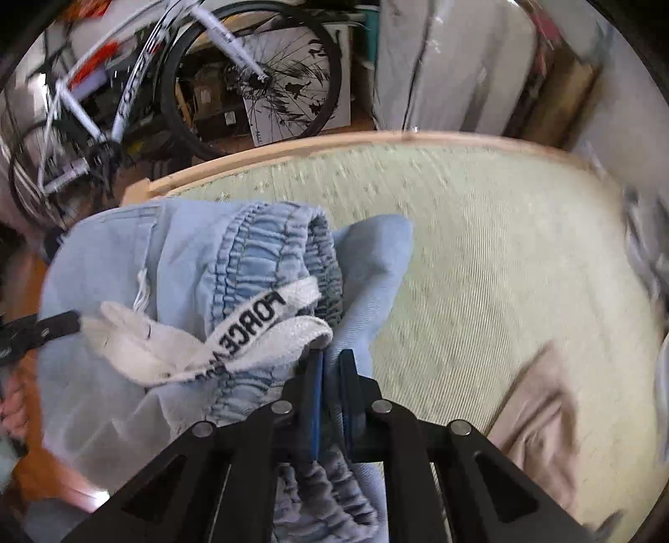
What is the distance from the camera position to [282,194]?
23.0 centimetres

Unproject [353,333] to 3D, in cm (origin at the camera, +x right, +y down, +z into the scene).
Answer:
(1.1, 1.9, 11.2)

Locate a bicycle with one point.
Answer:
(132, 85)

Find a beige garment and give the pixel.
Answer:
(543, 417)

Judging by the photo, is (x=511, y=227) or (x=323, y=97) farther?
(x=323, y=97)

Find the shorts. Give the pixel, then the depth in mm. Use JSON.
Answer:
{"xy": [267, 259], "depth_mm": 113}

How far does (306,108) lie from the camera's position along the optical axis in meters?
0.819

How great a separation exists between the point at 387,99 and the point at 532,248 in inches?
27.56

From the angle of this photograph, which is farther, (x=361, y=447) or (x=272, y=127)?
(x=272, y=127)

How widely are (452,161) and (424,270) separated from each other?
0.170m

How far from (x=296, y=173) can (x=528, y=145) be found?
430mm

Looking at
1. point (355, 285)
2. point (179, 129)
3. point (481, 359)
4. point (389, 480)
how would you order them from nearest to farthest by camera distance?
point (389, 480), point (355, 285), point (481, 359), point (179, 129)

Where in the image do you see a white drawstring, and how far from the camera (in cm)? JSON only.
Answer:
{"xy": [234, 334], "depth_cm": 9.9}

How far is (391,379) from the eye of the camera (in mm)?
160

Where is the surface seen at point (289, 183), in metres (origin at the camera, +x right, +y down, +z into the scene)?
(-0.040, -0.104, 0.237)

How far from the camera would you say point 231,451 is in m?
0.060

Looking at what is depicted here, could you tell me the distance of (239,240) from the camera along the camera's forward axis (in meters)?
0.116

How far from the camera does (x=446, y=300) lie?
0.601 feet

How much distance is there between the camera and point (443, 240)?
0.207 meters

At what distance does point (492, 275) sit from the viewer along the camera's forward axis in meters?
0.192

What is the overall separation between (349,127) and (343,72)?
0.838ft

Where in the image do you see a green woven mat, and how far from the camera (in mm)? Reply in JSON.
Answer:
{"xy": [480, 259], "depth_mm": 199}
